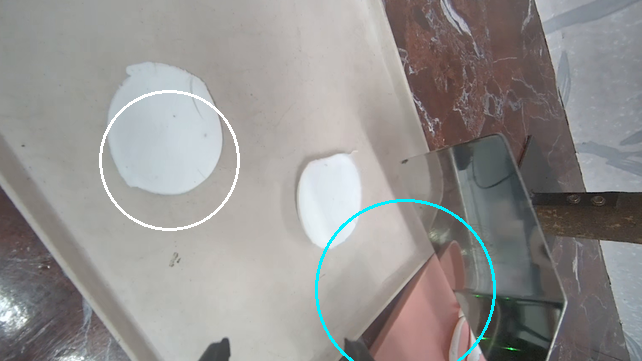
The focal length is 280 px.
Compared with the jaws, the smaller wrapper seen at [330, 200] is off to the right.
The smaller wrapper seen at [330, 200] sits 0.22 m from the camera.
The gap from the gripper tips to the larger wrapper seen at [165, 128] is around 0.13 m.
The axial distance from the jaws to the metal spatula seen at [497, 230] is 0.08 m.
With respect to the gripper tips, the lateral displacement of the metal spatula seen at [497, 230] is 0.13 m right.
